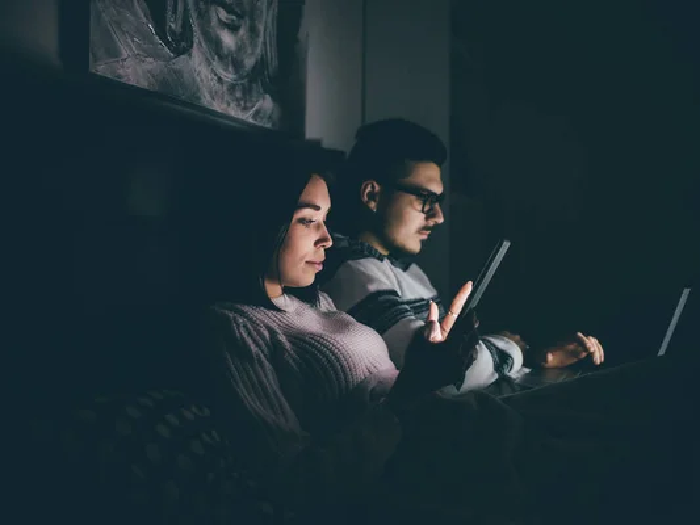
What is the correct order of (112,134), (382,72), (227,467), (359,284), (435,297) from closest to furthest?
(227,467)
(112,134)
(359,284)
(435,297)
(382,72)

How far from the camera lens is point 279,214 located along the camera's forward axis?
4.13 ft

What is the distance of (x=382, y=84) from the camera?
253 centimetres

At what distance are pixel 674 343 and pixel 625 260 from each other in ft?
1.18

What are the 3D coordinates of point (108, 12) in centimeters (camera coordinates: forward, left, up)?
(115, 39, 40)

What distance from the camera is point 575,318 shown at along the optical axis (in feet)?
9.03

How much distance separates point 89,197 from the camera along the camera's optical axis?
111 cm

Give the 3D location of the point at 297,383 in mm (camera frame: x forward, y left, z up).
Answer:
(1171, 85, -197)

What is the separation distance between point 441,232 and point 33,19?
1.86 metres

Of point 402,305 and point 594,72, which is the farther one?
point 594,72

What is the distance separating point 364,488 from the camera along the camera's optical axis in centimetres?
107

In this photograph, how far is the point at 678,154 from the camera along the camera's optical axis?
2647 millimetres

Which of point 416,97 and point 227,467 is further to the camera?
point 416,97

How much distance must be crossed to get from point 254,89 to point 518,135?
1.42 m

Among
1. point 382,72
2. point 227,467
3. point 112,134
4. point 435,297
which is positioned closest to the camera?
point 227,467

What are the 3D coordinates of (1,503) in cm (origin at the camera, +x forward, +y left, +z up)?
(79, 38, -27)

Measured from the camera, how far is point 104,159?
45.1 inches

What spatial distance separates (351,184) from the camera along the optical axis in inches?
73.3

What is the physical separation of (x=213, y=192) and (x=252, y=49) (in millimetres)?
467

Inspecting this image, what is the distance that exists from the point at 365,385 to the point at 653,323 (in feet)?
5.69

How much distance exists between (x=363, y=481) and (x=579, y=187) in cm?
198

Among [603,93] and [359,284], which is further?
[603,93]

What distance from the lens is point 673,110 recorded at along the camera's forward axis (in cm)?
265
